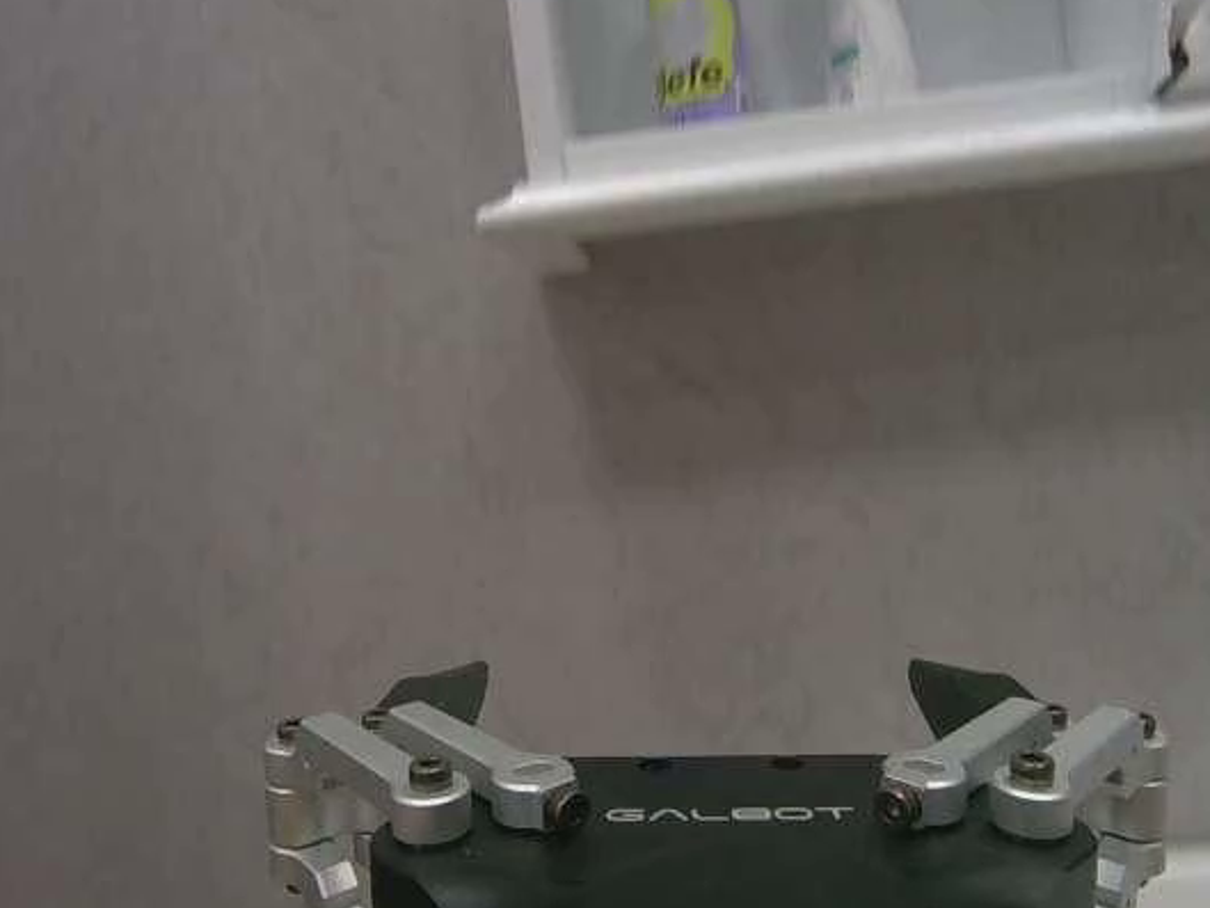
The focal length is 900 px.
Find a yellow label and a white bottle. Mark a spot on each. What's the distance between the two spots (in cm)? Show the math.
Yellow label: pixel (691, 14), depth ≈ 42.3 cm
White bottle: pixel (870, 53), depth ≈ 43.7 cm
Offset in the image plane ≈ 8.9 cm
Depth offset = 43.7 - 42.3 = 1.4 cm
Distance = √(offset in the image plane² + depth offset²) = √(8.9² + 1.4²) = 9.0 cm
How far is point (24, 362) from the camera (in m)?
0.54
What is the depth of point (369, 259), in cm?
52.0
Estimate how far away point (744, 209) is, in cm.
40.1
